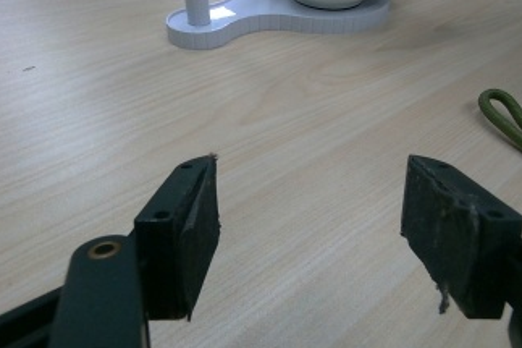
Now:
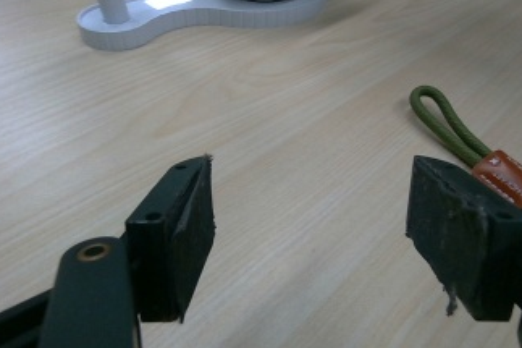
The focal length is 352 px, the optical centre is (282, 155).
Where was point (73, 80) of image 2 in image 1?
[164, 73]
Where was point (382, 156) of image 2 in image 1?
[453, 152]
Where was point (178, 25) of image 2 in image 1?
[252, 29]
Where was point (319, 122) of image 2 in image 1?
[390, 119]
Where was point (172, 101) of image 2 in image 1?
[252, 94]
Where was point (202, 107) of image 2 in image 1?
[280, 101]
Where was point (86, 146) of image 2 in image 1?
[180, 129]
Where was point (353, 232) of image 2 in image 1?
hidden
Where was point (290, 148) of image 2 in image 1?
[364, 140]
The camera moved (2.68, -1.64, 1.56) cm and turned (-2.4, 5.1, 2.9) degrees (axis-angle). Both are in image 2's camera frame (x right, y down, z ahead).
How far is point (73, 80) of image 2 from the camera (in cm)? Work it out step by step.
Match in image 1: (164, 73)
Lens distortion: small
Without the rotation = (164, 73) rotated by (2.4, -5.1, -2.9) degrees = (122, 61)
Disparity in x = 122 − 73 = 49 px
Pixels from centre = 122 − 282 = -160 px
Depth = (focal length × move right − pixels from centre × move ahead) ÷ disparity = (352 × 2.68 − (-160) × 1.56) ÷ 49 = (943.36 − (-249.6)) ÷ 49 = 1192.96 ÷ 49 = 24.3 cm
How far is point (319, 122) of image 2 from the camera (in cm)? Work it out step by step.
Match in image 1: (390, 119)
Lens distortion: small
Without the rotation = (390, 119) rotated by (2.4, -5.1, -2.9) degrees = (355, 100)
Disparity in x = 355 − 319 = 36 px
Pixels from centre = 355 − 282 = 73 px
Depth = (focal length × move right − pixels from centre × move ahead) ÷ disparity = (352 × 2.68 − 73 × 1.56) ÷ 36 = (943.36 − 113.88) ÷ 36 = 829.48 ÷ 36 = 23.0 cm
